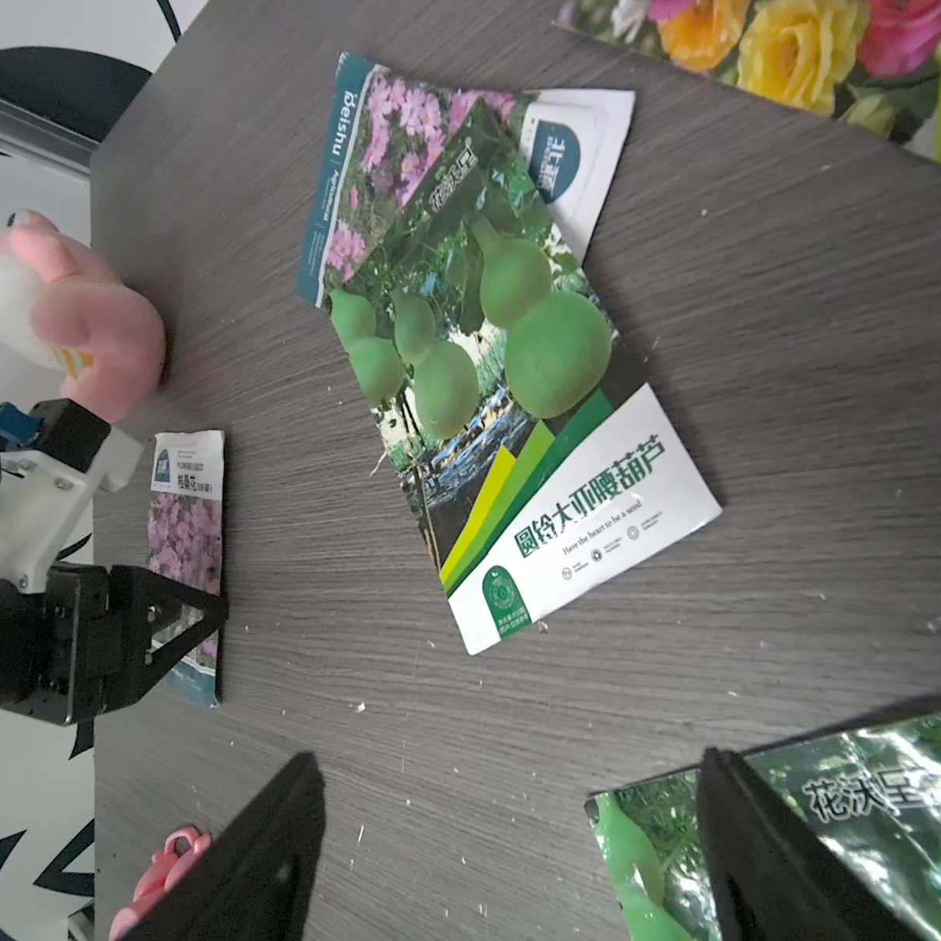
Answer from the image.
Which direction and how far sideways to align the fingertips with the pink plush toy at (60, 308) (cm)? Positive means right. -30.3
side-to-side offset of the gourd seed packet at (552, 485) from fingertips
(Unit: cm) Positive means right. 0.9
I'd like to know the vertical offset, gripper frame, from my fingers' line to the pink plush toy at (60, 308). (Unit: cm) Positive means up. 2.6
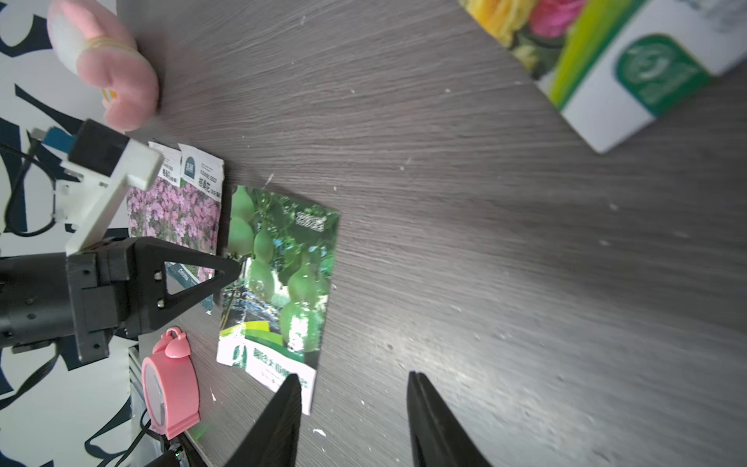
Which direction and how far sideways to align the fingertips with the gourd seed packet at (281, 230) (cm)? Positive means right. -7.2
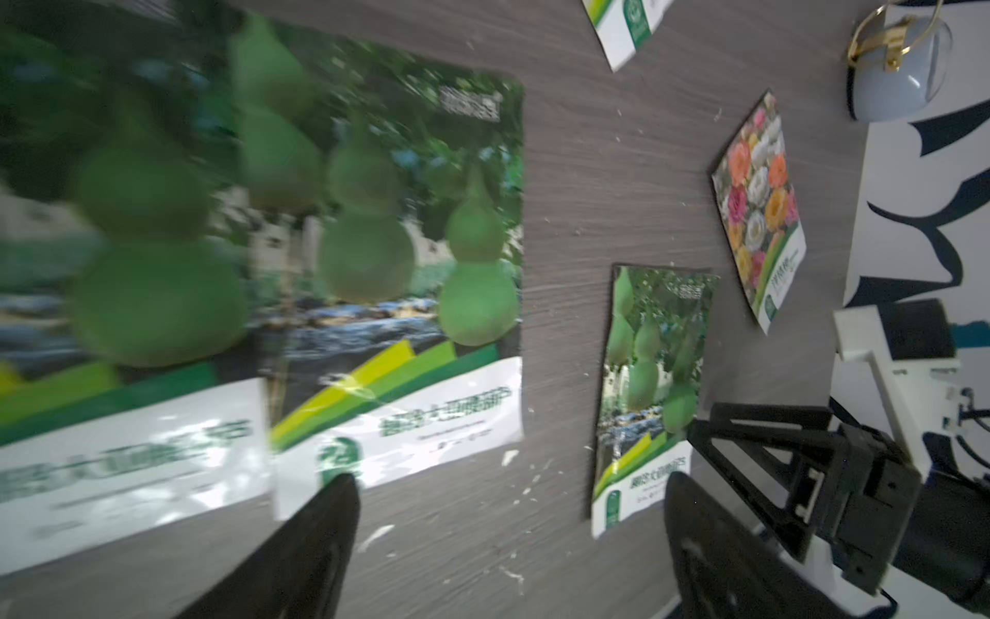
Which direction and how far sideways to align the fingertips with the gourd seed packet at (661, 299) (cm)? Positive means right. 11.3
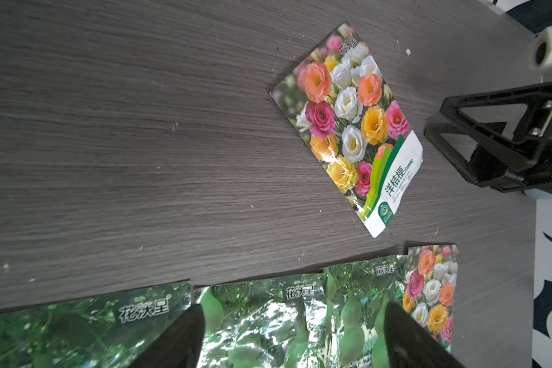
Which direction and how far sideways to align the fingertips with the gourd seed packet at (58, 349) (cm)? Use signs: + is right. -12.9
